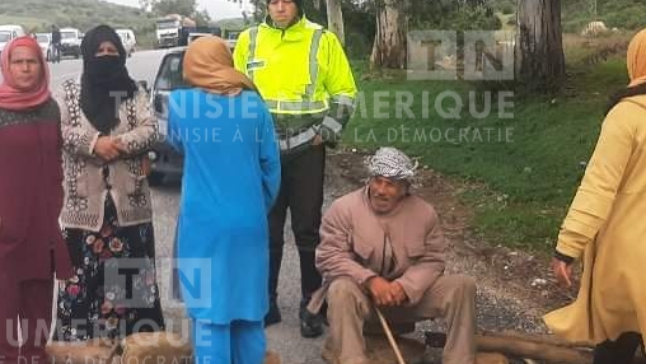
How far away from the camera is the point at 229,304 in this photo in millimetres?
3921

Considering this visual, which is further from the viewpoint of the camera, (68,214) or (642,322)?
(68,214)

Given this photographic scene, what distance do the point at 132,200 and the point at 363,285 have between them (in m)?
1.30

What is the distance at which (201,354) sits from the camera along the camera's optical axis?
3.94 metres

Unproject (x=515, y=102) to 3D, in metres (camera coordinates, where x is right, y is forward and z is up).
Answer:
(2.73, 12.20, 1.13)

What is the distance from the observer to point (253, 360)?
405 cm

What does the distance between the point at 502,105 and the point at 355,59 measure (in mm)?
13634

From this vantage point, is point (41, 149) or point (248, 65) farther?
point (248, 65)

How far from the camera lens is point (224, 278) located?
3892 mm

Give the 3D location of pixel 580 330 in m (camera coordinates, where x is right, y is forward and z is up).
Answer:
(1.06, 3.62, -0.61)

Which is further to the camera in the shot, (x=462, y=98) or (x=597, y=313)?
(x=462, y=98)

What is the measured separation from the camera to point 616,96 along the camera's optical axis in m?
3.44

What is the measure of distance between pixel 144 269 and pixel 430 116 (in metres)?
8.72

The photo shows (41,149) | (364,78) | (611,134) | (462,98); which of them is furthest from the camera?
(364,78)

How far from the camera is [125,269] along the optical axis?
4.59 m

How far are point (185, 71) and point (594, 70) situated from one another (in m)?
11.9

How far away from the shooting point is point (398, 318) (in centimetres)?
436

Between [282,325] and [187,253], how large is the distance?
4.73ft

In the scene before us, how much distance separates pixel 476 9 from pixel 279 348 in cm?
1118

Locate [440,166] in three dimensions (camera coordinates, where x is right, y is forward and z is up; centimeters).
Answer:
(137, 1008, 19)

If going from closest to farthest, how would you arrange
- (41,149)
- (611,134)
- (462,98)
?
1. (611,134)
2. (41,149)
3. (462,98)

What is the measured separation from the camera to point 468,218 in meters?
8.08

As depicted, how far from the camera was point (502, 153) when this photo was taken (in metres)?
10.0
